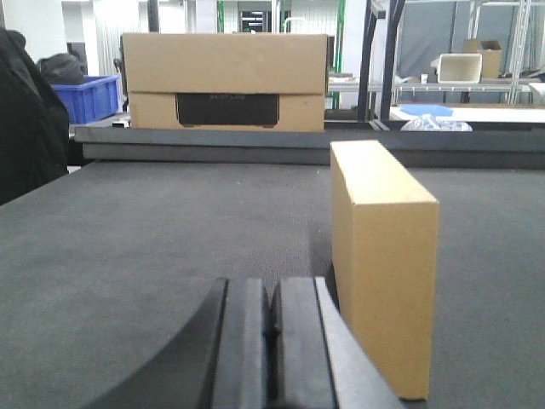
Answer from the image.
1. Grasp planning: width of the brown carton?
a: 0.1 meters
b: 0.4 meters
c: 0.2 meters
c: 0.2 meters
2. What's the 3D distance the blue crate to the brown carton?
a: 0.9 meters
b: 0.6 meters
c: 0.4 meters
a: 0.9 meters
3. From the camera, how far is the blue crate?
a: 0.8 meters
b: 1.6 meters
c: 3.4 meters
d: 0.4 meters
b: 1.6 meters
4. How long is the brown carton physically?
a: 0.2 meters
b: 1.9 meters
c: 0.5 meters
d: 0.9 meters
c: 0.5 meters
